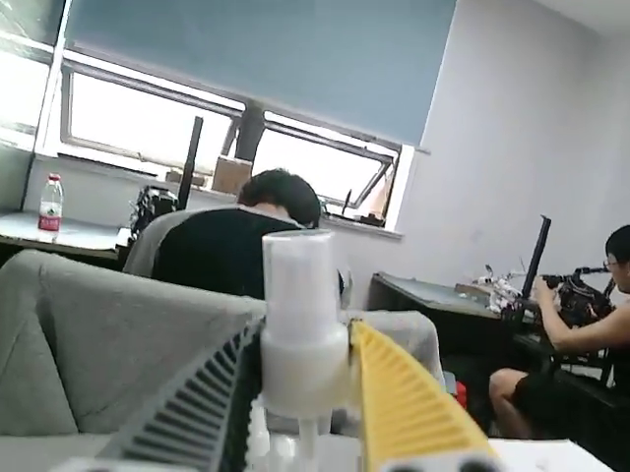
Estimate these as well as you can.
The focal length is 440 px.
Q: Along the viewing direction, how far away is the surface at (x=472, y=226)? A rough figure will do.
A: That's 8 ft.
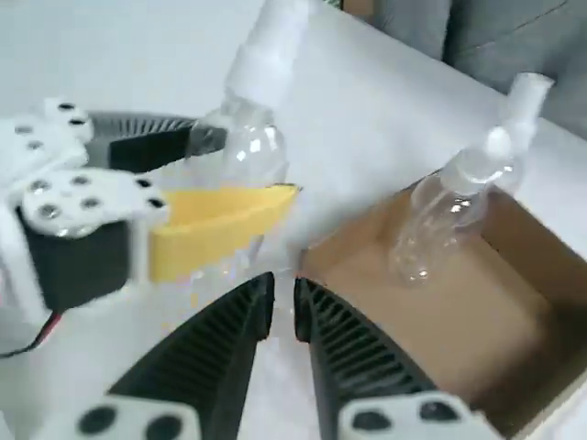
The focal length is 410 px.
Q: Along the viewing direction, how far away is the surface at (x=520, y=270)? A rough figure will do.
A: That's 1 ft.
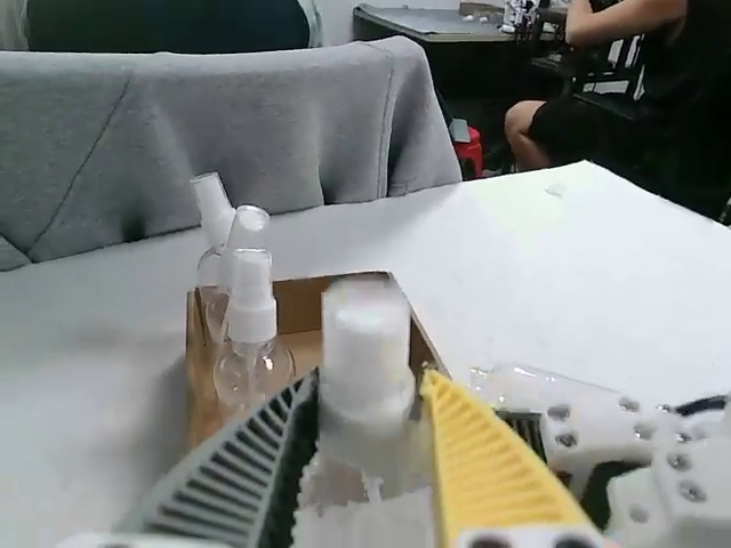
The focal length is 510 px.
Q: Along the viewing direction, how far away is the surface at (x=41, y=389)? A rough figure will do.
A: That's 1 ft.
